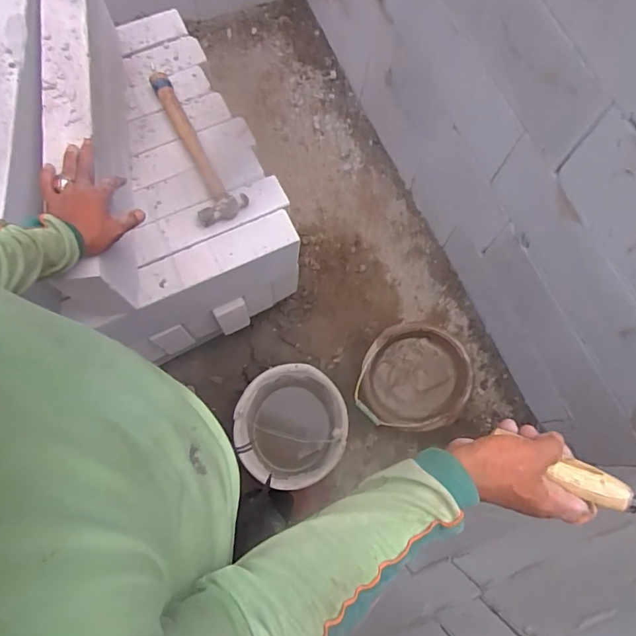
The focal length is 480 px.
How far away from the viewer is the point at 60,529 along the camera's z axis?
0.713 ft

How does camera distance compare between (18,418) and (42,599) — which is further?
(18,418)

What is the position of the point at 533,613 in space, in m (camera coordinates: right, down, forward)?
(0.276, 0.378, 0.612)

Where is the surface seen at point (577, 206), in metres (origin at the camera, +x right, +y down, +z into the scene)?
(0.475, -0.204, 0.871)

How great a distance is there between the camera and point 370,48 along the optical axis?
1400 millimetres

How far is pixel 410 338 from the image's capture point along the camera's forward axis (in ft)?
4.224

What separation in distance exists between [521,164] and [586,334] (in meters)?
0.379

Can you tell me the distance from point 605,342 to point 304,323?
79.2 cm

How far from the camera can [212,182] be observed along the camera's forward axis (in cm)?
92.4

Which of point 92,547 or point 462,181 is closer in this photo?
point 92,547

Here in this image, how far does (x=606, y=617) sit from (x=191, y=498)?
491 mm

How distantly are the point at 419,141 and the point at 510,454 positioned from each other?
3.725 feet

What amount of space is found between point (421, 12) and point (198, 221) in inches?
29.03

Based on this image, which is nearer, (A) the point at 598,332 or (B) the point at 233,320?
(A) the point at 598,332

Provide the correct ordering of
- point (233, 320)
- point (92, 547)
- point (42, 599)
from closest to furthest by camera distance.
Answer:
point (42, 599), point (92, 547), point (233, 320)

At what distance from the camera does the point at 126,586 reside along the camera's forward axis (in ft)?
0.770

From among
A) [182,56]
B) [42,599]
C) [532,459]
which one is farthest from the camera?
[182,56]

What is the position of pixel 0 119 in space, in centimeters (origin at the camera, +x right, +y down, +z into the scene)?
(-48.3, -30.3, 72.3)

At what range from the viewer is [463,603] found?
710 mm

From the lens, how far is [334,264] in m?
1.478

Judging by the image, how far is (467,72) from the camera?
1037mm

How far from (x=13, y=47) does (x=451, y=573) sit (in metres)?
1.150

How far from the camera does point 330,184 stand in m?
1.545
